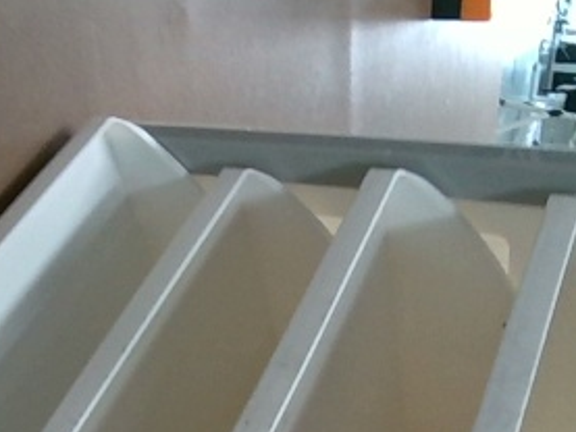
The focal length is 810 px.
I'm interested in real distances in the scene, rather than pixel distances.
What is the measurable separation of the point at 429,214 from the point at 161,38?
0.664 feet

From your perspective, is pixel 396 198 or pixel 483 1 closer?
pixel 396 198

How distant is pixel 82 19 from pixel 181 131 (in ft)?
0.232

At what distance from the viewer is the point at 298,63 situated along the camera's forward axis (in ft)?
2.082

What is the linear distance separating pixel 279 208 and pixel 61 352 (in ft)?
0.373

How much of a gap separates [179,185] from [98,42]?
0.276ft

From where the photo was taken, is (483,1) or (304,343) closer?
(304,343)

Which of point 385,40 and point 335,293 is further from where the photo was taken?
point 385,40

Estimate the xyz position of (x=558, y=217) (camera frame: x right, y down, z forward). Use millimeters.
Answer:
(93, 2, 300)

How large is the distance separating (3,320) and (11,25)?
12.3 cm

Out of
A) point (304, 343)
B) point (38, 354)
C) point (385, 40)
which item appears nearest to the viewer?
point (304, 343)

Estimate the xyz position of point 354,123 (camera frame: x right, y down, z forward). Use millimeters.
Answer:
(59, -83, 781)

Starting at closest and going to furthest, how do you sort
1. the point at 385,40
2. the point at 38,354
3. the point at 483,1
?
the point at 38,354, the point at 385,40, the point at 483,1

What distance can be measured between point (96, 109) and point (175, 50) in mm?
82

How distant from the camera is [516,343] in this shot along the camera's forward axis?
0.843ft

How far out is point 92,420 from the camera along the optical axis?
10.40 inches

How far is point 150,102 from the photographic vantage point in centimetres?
44.4

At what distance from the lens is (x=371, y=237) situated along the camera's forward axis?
297mm

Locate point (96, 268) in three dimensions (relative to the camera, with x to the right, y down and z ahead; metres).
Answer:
(-0.088, 0.024, 0.362)

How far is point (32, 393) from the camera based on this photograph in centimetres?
32.5

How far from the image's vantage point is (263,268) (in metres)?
0.342

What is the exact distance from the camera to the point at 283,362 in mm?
259

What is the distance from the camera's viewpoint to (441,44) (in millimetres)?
1070
